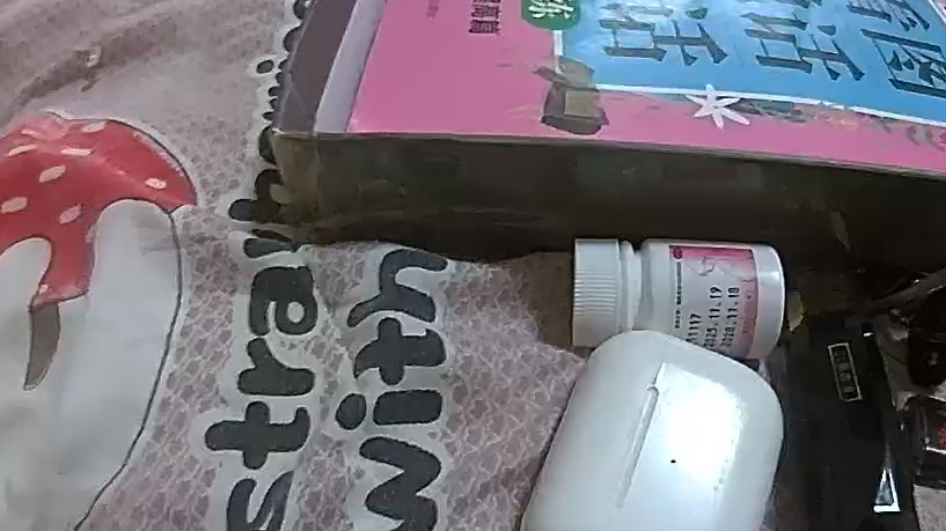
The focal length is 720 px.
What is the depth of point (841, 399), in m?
0.141
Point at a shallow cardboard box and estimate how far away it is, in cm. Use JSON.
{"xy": [644, 206], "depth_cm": 15.5}
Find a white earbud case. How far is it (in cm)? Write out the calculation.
Location: (650, 484)
Endpoints: (549, 447), (762, 527)
Apparent size = sqrt((762 - 549)^2 + (527 - 447)^2) = 228 px
Real size ≈ 4.3 cm
Depth = focal length * real size / apparent size = 720 * 4.3 / 228 = 13.6 cm
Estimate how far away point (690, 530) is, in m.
0.124
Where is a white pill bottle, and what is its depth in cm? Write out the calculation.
Location: (679, 293)
Endpoints: (571, 297), (784, 307)
Apparent size = sqrt((784 - 571)^2 + (307 - 297)^2) = 213 px
Real size ≈ 4.7 cm
Depth = focal length * real size / apparent size = 720 * 4.7 / 213 = 15.9 cm
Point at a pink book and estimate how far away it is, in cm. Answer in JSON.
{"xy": [737, 44], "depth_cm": 21.5}
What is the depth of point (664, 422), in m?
0.134
